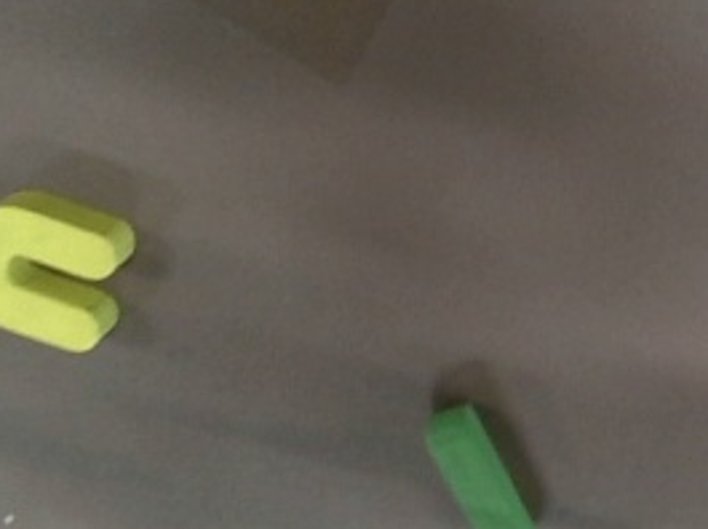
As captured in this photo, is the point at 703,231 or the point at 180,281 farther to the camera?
the point at 180,281

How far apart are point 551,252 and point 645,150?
23 millimetres

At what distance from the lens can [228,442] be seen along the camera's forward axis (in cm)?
19.8

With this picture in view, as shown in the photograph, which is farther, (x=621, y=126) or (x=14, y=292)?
(x=14, y=292)

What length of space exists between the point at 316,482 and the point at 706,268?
3.25 inches

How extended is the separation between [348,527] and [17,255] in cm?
7.7

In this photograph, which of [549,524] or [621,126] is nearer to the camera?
[621,126]

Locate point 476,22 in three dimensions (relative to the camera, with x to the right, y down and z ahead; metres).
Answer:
(0.019, -0.037, 0.157)

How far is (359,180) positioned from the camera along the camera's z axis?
172 millimetres

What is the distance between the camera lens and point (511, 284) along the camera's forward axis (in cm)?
17.3

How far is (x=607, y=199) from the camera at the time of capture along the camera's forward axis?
16.4cm

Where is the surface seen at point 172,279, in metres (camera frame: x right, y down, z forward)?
(-0.030, 0.002, 0.187)

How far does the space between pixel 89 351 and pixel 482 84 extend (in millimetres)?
87

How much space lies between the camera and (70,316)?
186mm

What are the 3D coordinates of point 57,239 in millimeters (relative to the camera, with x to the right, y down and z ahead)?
(-47, -4, 181)

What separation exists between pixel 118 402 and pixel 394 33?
87mm

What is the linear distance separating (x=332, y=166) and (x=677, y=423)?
2.94 inches

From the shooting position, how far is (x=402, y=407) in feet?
0.616

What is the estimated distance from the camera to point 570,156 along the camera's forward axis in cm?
16.2

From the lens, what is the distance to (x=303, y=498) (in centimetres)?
20.0

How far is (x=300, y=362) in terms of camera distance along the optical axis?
7.41 inches
